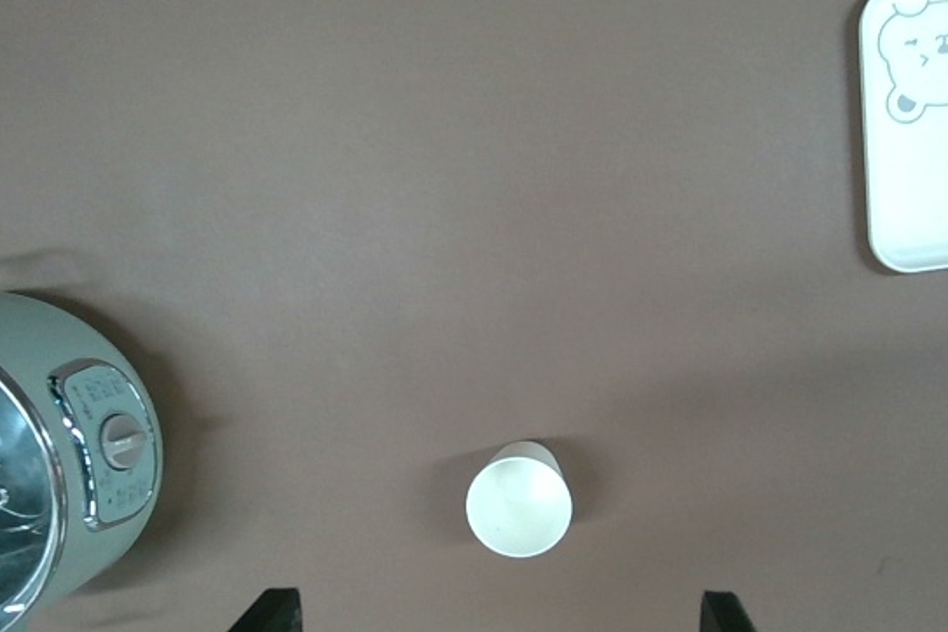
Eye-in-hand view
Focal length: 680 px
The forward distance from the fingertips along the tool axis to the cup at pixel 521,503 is 318 mm.
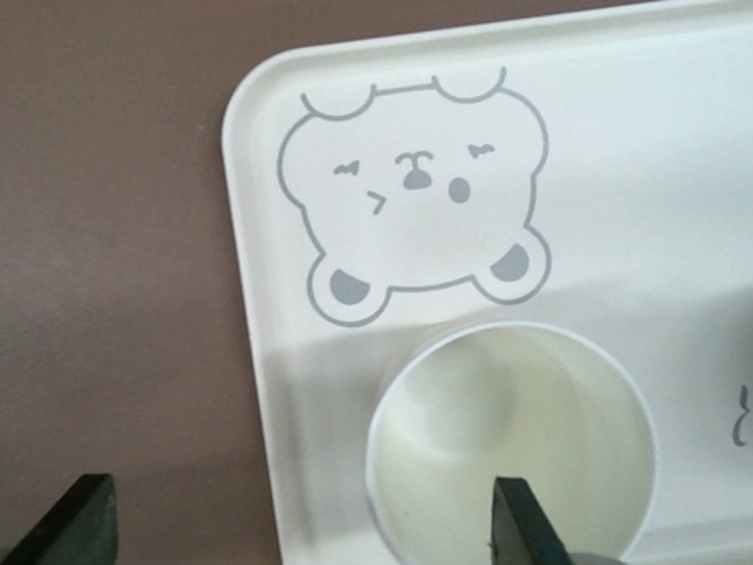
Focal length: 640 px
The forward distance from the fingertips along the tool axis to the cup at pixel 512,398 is 83 mm.
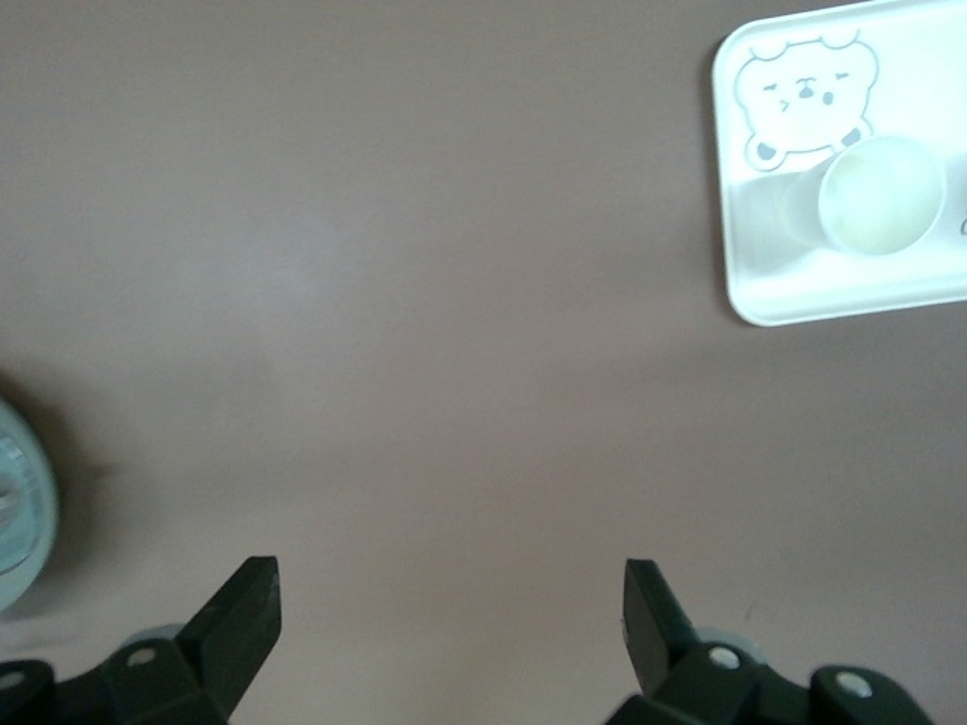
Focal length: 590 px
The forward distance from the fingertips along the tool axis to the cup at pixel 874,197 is 267 mm.
